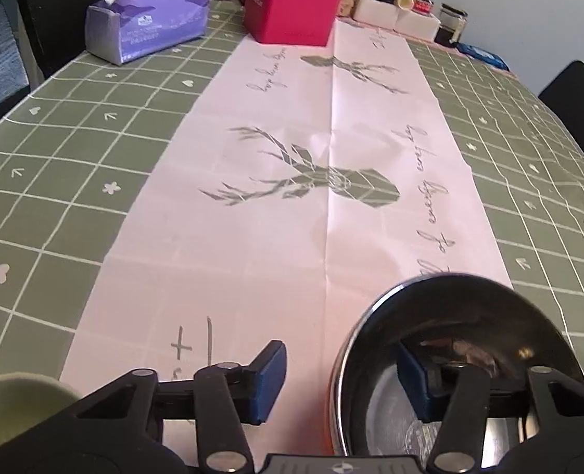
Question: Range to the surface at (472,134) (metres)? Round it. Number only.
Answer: 0.46

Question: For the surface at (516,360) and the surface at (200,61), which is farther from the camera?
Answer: surface at (200,61)

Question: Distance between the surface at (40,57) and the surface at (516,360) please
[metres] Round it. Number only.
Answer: 0.61

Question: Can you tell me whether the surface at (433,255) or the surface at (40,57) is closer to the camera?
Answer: surface at (433,255)

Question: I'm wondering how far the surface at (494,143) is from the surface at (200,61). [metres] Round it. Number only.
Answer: 0.40

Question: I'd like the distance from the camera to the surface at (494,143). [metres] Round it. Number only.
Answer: 0.46

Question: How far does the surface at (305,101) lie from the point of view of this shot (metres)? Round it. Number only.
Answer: 0.42

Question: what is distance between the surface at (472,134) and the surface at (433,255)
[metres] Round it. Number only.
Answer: 0.26

